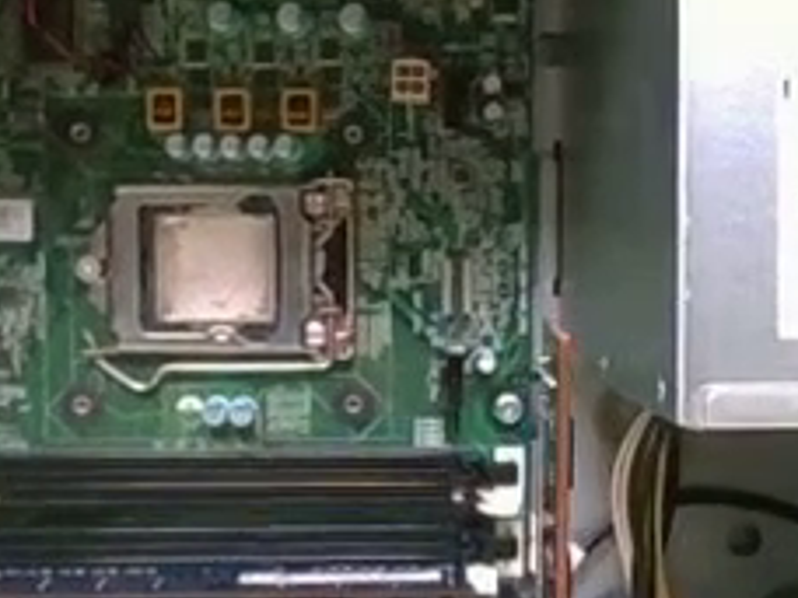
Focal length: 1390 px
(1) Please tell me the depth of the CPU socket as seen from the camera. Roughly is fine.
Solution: approximately 0.38 m
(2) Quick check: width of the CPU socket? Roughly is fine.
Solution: approximately 0.05 m
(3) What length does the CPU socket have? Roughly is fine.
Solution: approximately 0.07 m
